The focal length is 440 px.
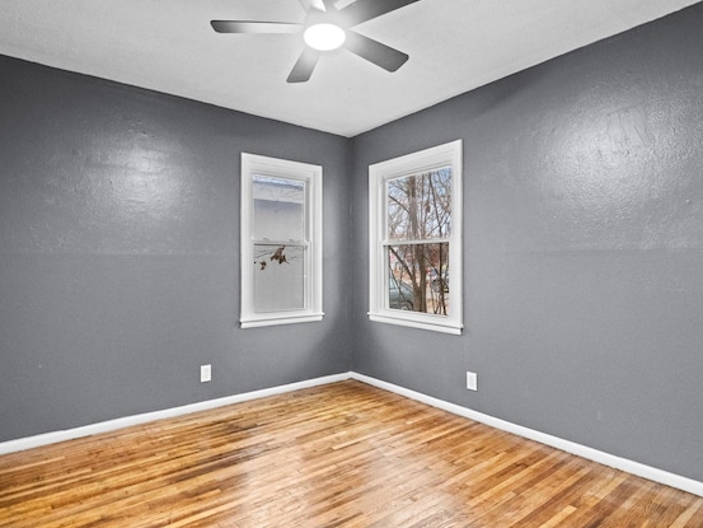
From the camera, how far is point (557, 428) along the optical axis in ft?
9.64

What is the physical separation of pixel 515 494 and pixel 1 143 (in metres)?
3.74

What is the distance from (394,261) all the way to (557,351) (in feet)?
5.71

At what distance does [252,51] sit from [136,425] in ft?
9.16

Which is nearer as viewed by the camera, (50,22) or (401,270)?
(50,22)

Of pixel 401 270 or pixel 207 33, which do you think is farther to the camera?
pixel 401 270

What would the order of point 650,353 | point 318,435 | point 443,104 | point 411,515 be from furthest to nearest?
point 443,104 → point 318,435 → point 650,353 → point 411,515

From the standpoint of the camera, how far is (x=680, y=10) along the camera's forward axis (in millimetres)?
2410

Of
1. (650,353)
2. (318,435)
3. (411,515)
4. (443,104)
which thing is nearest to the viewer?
(411,515)

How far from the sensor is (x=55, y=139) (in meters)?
2.95

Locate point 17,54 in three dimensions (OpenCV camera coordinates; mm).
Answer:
(-2167, -1359, 2752)

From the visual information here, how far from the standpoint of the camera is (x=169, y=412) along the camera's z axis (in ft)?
11.2

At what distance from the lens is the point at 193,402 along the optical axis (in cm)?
355

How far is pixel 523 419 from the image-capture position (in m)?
3.13

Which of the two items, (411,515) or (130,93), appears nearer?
(411,515)

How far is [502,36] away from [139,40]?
87.2 inches

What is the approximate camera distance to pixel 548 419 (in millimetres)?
2986

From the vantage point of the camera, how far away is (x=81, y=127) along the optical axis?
304cm

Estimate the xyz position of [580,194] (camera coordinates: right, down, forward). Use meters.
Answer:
(1.44, -0.44, 2.82)

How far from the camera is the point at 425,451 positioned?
9.39 feet

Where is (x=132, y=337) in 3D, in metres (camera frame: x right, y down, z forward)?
(-1.65, 0.55, 3.25)

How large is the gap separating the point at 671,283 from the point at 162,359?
3.42 m

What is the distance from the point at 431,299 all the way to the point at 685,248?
1.93 m
